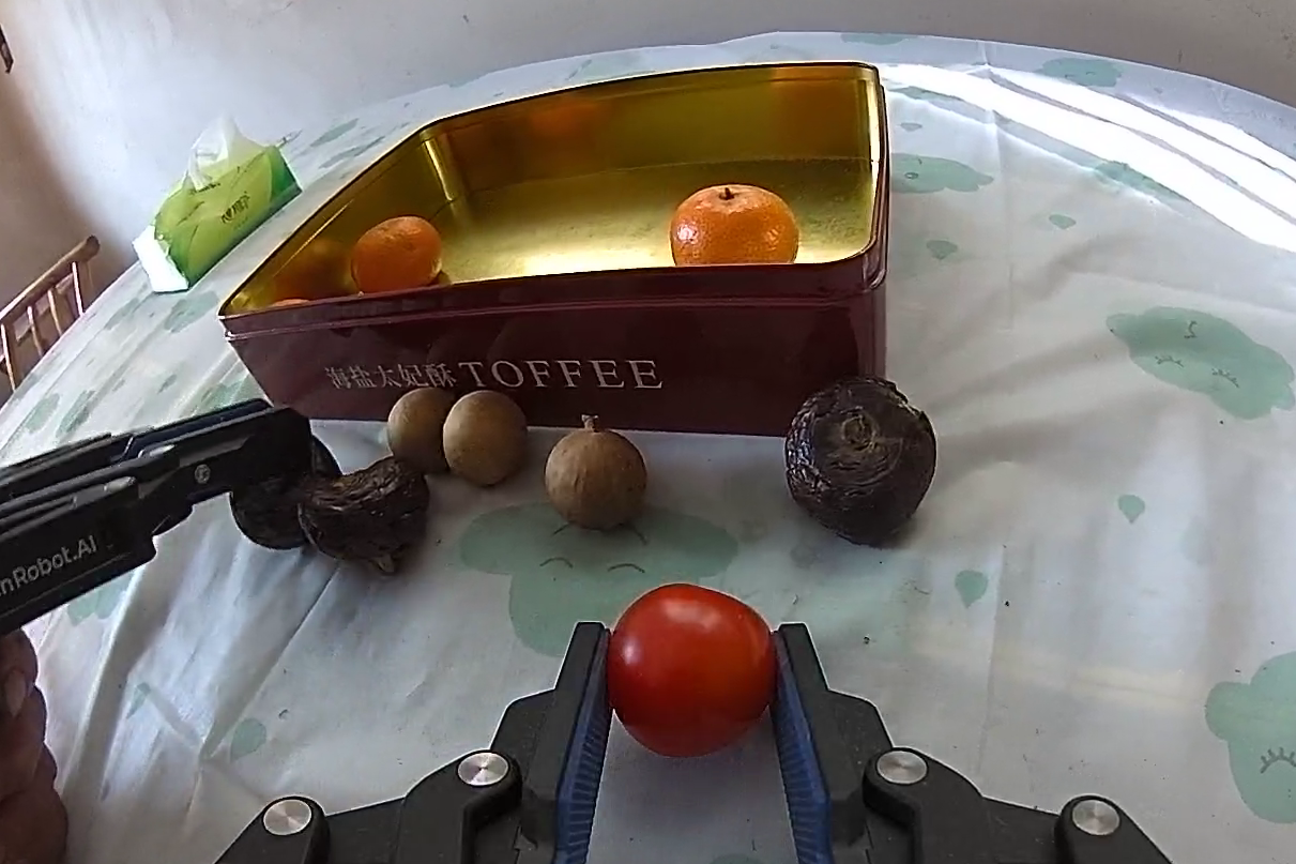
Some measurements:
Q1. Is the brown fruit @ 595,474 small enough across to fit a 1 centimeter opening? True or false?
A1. false

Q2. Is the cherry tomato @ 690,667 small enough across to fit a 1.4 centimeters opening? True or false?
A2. false

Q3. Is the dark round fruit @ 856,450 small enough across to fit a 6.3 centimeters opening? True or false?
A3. true

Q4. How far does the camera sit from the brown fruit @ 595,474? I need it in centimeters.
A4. about 14.8 centimeters

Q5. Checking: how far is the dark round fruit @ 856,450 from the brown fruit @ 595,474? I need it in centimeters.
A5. about 5.8 centimeters

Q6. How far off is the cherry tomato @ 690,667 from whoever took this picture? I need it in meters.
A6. about 0.104 meters

